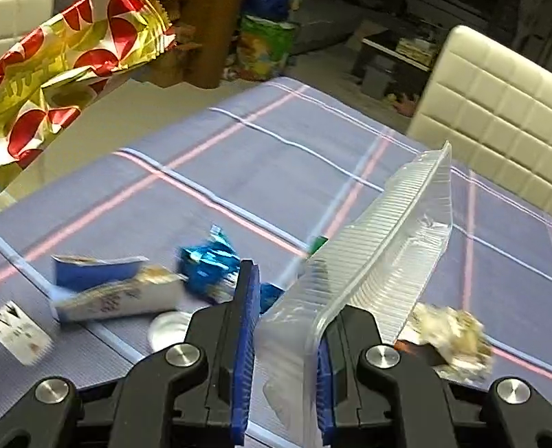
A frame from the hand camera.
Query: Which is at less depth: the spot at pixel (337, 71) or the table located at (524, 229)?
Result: the table located at (524, 229)
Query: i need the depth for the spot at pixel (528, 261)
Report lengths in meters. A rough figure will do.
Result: 0.47 meters
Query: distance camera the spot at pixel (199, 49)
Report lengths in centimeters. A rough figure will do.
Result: 230 centimeters
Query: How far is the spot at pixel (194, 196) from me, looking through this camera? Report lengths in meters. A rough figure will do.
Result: 0.38 meters
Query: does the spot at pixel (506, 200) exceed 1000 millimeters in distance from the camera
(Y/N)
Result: N
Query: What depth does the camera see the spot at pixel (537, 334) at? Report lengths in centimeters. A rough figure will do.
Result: 36 centimeters
